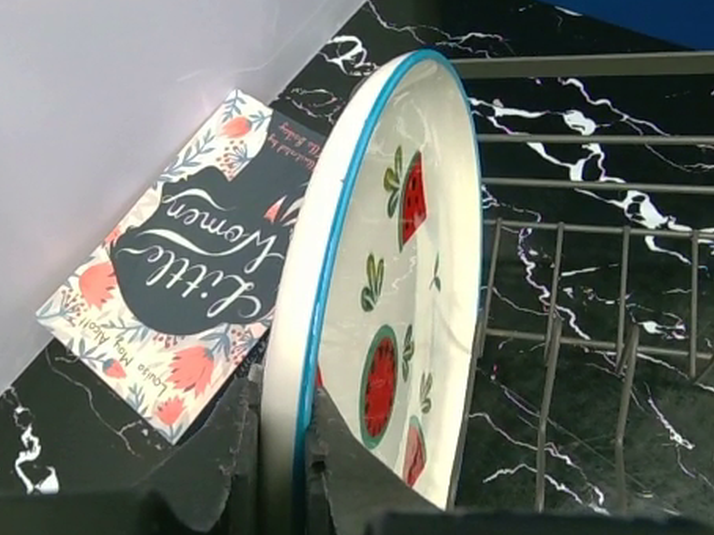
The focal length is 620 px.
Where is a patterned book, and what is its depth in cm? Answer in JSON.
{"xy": [169, 304], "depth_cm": 36.2}
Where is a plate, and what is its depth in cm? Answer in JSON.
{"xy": [375, 323], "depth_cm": 19.7}
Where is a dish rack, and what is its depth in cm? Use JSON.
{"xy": [626, 346], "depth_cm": 30.1}
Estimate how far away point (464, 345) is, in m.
0.286
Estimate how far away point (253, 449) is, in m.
0.105
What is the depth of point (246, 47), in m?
0.393
